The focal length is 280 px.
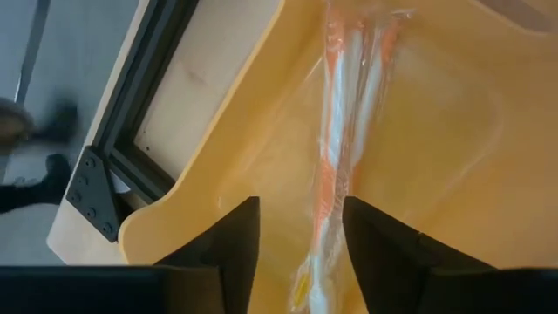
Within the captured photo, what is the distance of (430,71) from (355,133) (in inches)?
2.14

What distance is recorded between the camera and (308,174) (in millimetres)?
189

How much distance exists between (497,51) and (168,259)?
171 mm

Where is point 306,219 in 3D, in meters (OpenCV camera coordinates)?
(0.018, 0.041, 0.196)

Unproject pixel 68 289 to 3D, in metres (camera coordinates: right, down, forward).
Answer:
(-0.026, 0.016, 0.034)

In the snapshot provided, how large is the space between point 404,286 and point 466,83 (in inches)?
5.09

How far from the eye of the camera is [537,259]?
0.515 ft

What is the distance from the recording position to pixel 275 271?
0.692 ft

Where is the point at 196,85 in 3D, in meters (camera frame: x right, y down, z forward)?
(-0.062, -0.054, 0.207)

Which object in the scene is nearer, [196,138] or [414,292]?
[414,292]

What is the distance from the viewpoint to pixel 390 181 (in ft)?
0.566

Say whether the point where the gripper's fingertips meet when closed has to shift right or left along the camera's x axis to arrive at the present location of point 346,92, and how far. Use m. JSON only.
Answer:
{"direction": "right", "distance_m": 0.023}

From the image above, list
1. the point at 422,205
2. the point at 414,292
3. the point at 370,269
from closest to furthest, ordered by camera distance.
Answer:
the point at 414,292, the point at 370,269, the point at 422,205

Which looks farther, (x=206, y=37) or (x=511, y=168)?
(x=206, y=37)

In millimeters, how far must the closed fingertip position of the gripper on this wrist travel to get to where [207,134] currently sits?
75

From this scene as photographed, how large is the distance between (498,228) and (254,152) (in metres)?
0.156

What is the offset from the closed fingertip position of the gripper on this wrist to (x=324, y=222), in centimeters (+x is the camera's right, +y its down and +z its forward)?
(1.3, 1.4, 3.9)

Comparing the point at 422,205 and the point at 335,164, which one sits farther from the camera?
the point at 422,205

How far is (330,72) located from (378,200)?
86mm

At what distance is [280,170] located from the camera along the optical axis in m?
0.196

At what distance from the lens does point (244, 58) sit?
19.0cm

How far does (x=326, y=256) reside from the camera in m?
0.150

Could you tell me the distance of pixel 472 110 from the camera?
15.0 centimetres

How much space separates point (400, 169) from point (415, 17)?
8.2 centimetres

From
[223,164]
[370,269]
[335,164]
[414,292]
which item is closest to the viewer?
[414,292]

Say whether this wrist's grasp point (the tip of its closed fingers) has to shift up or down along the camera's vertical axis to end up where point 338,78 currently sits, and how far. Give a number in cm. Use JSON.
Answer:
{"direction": "up", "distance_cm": 5.9}

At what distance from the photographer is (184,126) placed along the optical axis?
218mm
